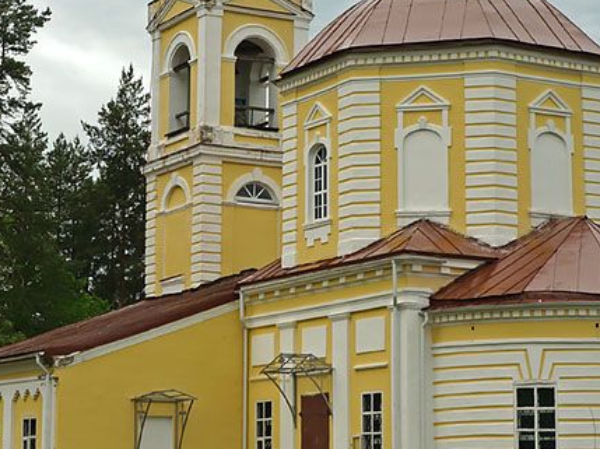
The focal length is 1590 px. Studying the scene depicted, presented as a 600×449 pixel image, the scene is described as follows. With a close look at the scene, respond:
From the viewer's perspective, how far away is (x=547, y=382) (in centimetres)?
2677

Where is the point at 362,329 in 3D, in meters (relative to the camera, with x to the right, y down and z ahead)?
(1.16, 1.92, 29.42)

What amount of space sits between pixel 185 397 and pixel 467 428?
291 inches

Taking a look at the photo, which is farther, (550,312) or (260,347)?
(260,347)

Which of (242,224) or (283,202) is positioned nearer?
(283,202)

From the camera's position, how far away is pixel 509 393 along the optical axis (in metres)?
27.0

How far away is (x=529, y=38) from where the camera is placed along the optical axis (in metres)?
31.3

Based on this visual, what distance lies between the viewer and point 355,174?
31.3m

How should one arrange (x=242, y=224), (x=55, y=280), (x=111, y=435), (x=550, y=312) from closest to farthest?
(x=550, y=312), (x=111, y=435), (x=242, y=224), (x=55, y=280)

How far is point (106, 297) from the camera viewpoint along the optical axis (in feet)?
208

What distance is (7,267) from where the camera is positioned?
1987 inches

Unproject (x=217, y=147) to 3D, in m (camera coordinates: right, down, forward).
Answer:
(-2.05, -1.91, 39.62)

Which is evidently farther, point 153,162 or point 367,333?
point 153,162

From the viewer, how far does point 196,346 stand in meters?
33.0

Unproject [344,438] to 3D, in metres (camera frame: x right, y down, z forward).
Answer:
(0.83, 3.93, 29.61)

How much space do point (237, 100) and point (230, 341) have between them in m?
9.41

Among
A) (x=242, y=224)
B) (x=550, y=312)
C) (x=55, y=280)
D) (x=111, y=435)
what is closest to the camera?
(x=550, y=312)

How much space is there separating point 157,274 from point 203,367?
8823mm

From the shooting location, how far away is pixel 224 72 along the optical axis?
40037 mm

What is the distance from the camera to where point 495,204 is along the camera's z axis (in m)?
30.4

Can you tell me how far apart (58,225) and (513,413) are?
32535mm

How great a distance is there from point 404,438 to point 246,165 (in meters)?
13.6

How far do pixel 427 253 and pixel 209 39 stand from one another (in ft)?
43.8
